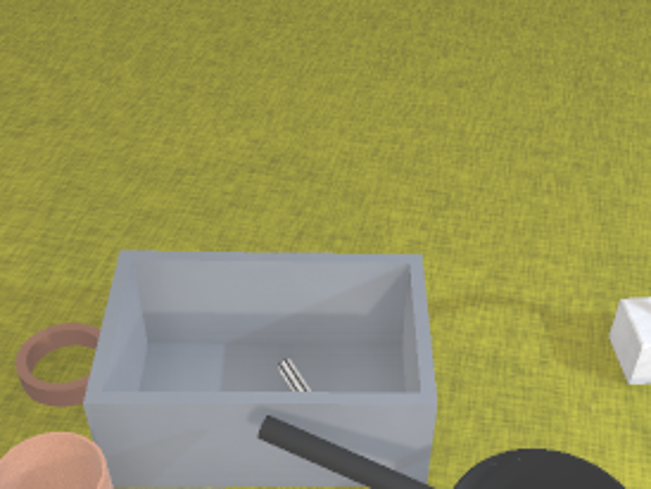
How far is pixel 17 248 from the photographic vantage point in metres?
1.137

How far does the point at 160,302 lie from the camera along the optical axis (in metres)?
0.975

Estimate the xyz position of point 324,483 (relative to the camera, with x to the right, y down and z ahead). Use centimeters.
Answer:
(-0.1, 22.6, 86.7)

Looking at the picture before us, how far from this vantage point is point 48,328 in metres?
0.999

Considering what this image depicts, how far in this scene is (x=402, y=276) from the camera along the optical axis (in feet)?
3.115

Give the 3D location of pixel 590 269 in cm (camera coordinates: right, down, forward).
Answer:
(32.1, 3.1, 111.6)

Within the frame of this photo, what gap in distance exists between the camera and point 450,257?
113.1 cm

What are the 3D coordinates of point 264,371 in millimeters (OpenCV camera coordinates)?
(-63, 135, 981)

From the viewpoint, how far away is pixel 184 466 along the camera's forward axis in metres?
0.850

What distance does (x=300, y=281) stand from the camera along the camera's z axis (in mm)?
955

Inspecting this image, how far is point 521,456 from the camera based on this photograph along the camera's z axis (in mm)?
789

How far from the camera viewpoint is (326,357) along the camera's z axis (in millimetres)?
997
